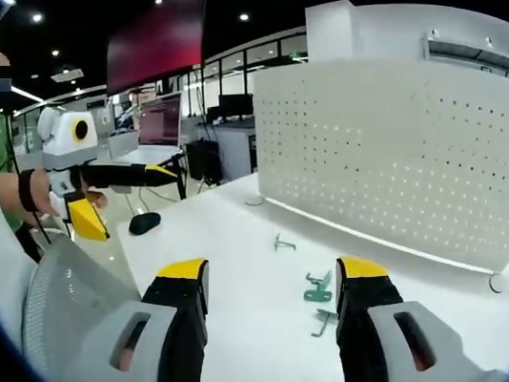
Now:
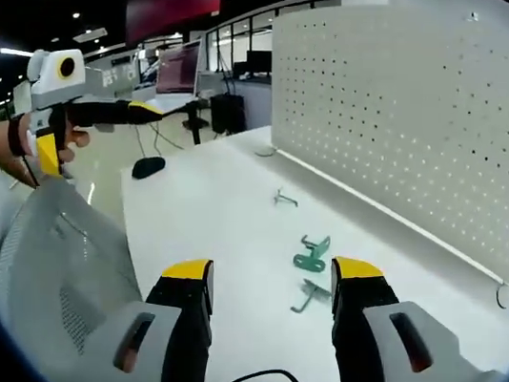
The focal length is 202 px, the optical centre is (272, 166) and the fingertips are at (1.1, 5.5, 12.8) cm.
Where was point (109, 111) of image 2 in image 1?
[124, 173]
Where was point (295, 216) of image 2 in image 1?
[295, 258]
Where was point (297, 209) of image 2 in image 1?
[296, 252]
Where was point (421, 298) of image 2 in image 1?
[423, 302]
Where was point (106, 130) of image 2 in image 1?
[122, 191]
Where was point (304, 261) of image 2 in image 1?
[314, 294]
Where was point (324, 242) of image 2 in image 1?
[327, 276]
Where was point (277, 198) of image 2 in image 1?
[277, 244]
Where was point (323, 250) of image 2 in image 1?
[327, 282]
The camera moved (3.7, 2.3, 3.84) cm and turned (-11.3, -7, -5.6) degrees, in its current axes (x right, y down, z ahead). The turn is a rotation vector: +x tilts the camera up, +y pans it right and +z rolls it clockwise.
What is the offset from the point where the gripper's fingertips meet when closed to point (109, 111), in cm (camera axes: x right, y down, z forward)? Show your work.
Match in image 1: (124, 173)
Lens distortion: too large to triangulate
Estimated depth ≈ 17.8 cm
Right of the camera ≈ -19.7 cm
Down from the camera ≈ -6.7 cm
From the fingertips = (right, down, depth) - fingertips = (-19.7, -6.7, 17.8) - (1.1, 5.5, 12.8) = (-20.8, -12.2, 5.0) cm
Between the fingers? no
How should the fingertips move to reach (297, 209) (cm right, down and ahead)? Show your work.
Match in image 1: (296, 252)
Lens distortion: small
Without the rotation = (296, 252) rotated by (11.3, 7, 5.6) degrees = (313, 212)
Disparity in x = 313 - 297 = 16 px
Pixels from centre = 313 - 272 = 41 px
Depth = (focal length * move right - pixels from centre * move ahead) / disparity = (202 * 3.7 - 41 * 3.84) / 16 = (747.4 - 157.44) / 16 = 589.96 / 16 = 36.9 cm
Right of the camera ≈ 4.8 cm
Down from the camera ≈ 8.0 cm
From the fingertips = (right, down, depth) - fingertips = (4.8, 8.0, 36.9) - (1.1, 5.5, 12.8) = (3.7, 2.5, 24.1) cm
Between the fingers? no
